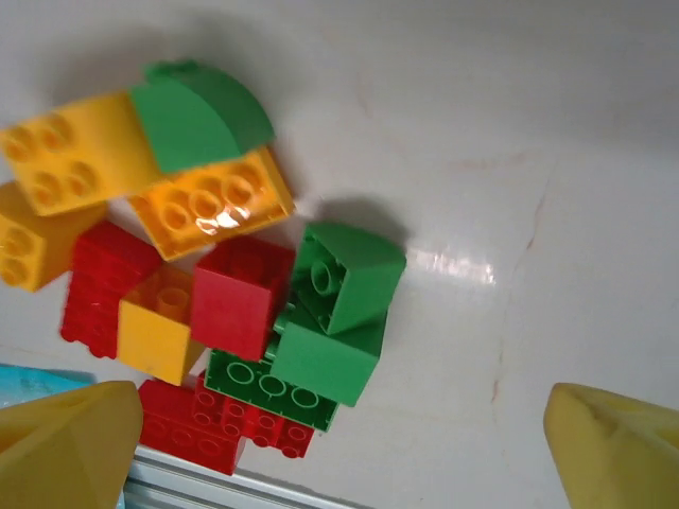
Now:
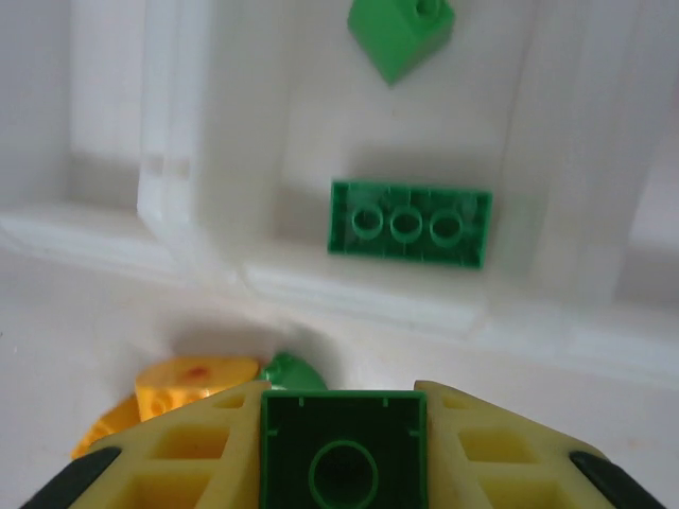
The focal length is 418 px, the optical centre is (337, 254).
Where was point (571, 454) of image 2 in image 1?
on the gripper
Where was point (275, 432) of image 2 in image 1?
on the gripper
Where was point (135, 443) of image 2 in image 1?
on the gripper
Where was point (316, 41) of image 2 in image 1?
out of view
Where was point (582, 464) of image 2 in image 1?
on the gripper
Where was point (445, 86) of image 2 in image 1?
out of view
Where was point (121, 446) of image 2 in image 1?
on the gripper
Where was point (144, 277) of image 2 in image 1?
out of view
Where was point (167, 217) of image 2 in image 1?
out of view
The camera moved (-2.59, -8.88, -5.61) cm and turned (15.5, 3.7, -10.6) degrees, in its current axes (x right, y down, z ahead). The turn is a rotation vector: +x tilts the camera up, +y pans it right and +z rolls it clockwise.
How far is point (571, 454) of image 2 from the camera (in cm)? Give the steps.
In image 1: it moves with the camera, so can't triangulate
Estimated depth ≈ 6.2 cm
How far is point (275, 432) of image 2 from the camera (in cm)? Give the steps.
In image 1: it moves with the camera, so can't triangulate
Estimated depth ≈ 7.4 cm
